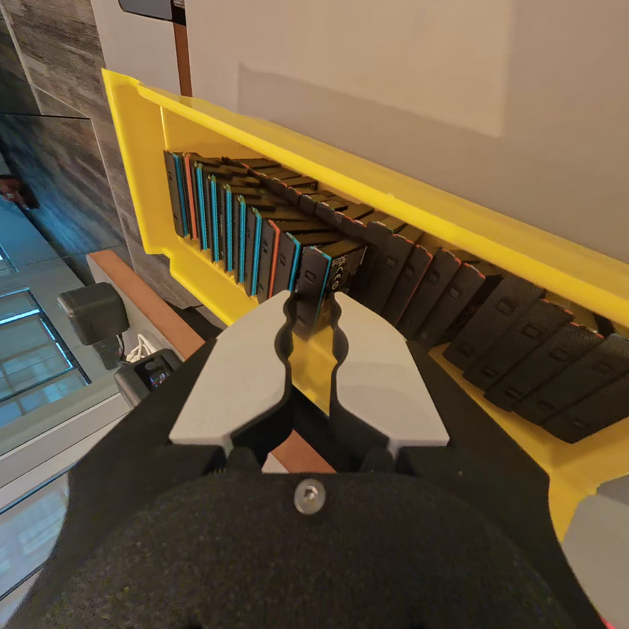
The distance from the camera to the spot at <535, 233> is 4.6 in.
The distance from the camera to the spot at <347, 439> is 2.9 in.
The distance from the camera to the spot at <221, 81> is 8.6 in.
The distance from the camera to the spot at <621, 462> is 4.2 in.
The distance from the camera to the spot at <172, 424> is 2.6 in.
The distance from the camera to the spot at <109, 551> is 1.7 in.
